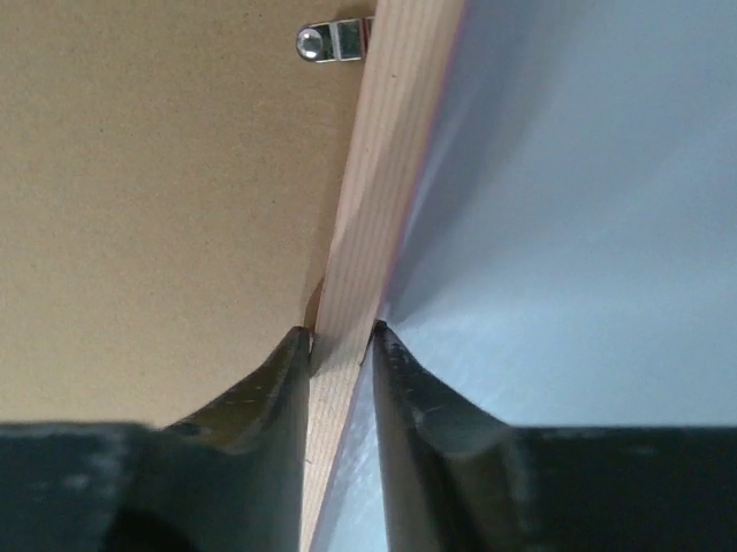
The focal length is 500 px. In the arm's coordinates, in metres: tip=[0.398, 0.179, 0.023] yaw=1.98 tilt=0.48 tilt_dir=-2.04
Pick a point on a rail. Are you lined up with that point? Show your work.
Rail: pixel (393, 150)
Going straight down, the gripper lands at: (336, 334)
Gap right in the picture ≈ 0.016 m
Gap up in the picture ≈ 0.059 m
Picture right, in the arm's axes = (cos(yaw), sin(yaw)) = (cos(1.98), sin(1.98)) = (-0.398, 0.917)
Picture up, in the arm's axes = (-sin(yaw), cos(yaw)) = (-0.917, -0.398)
Move = gap right · picture right + gap up · picture up = 0.016 · (-0.398, 0.917) + 0.059 · (-0.917, -0.398) = (-0.060, -0.009) m
Goal = tip + move = (0.398, 0.179) + (-0.060, -0.009) = (0.338, 0.170) m
Length of the move = √((-0.060)² + (-0.009)²) = 0.061 m
Lined up (within 0.02 m)? 0.061 ≥ 0.02, so no
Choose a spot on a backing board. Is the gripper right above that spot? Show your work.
Backing board: pixel (82, 196)
Going straight down, the gripper lands at: (336, 334)
Gap right in the picture ≈ -0.087 m
Gap up in the picture ≈ 0.032 m
Picture right, in the arm's axes = (cos(yaw), sin(yaw)) = (cos(1.98), sin(1.98)) = (-0.398, 0.917)
Picture up, in the arm's axes = (-sin(yaw), cos(yaw)) = (-0.917, -0.398)
Move = gap right · picture right + gap up · picture up = -0.087 · (-0.398, 0.917) + 0.032 · (-0.917, -0.398) = (0.005, -0.093) m
Goal = tip + move = (0.398, 0.179) + (0.005, -0.093) = (0.403, 0.086) m
Length of the move = √(0.005² + (-0.093)²) = 0.093 m
Lined up (within 0.02 m)? 0.093 ≥ 0.02, so no
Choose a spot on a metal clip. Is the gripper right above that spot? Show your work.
Metal clip: pixel (329, 43)
Going straight down, the gripper lands at: (336, 334)
Gap right in the picture ≈ -0.001 m
Gap up in the picture ≈ 0.080 m
Picture right, in the arm's axes = (cos(yaw), sin(yaw)) = (cos(1.98), sin(1.98)) = (-0.398, 0.917)
Picture up, in the arm's axes = (-sin(yaw), cos(yaw)) = (-0.917, -0.398)
Move = gap right · picture right + gap up · picture up = -0.001 · (-0.398, 0.917) + 0.080 · (-0.917, -0.398) = (-0.073, -0.033) m
Goal = tip + move = (0.398, 0.179) + (-0.073, -0.033) = (0.325, 0.146) m
Length of the move = √((-0.073)² + (-0.033)²) = 0.080 m
Lined up (within 0.02 m)? 0.080 ≥ 0.02, so no
